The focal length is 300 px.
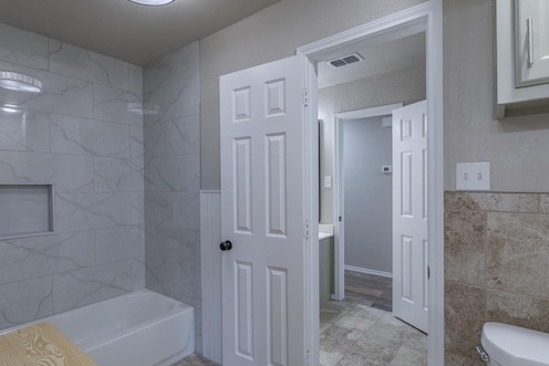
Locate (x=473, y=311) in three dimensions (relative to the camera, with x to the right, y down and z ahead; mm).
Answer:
(797, 516, 1196)

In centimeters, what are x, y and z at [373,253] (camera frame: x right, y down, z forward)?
(142, 102, 429)

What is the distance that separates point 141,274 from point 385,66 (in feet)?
9.88

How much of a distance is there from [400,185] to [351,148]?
1.74 m

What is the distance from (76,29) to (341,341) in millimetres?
3084

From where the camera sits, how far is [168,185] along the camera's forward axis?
8.42 feet

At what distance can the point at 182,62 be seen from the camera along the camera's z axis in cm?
244

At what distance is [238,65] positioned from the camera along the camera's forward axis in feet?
6.77

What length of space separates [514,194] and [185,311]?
2.17m

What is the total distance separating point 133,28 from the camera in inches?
84.3

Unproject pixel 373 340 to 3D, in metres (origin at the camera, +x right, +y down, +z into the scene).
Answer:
(0.82, 1.31, 2.47)

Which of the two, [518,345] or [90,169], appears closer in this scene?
[518,345]

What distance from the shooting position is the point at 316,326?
5.62ft

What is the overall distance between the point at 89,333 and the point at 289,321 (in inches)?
68.6

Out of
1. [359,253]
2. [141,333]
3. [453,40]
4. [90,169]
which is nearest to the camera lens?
[453,40]

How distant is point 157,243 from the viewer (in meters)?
2.66

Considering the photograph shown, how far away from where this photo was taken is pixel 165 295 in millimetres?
2579

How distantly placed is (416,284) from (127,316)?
253 cm

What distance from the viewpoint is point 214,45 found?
2.23 meters

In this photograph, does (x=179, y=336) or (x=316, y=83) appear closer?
(x=316, y=83)

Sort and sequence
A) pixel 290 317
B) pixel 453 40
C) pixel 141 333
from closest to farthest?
pixel 453 40 < pixel 290 317 < pixel 141 333

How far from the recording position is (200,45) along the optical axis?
2.32 m

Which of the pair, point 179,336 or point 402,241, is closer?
point 179,336
